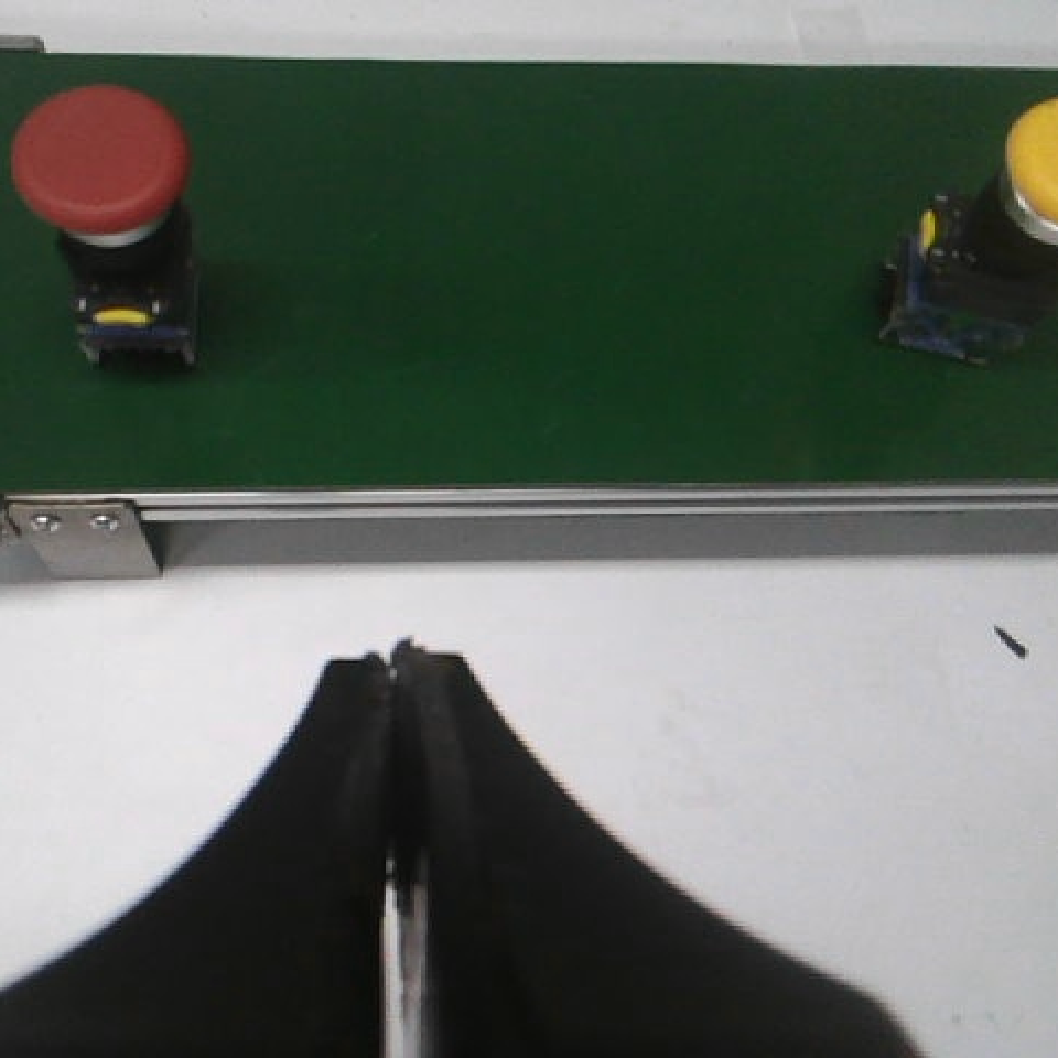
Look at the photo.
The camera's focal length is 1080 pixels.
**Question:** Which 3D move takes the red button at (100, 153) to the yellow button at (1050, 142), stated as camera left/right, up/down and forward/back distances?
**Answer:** right 22.1 centimeters, up 0.7 centimeters and forward 1.4 centimeters

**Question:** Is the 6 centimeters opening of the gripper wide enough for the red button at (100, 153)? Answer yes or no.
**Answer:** yes

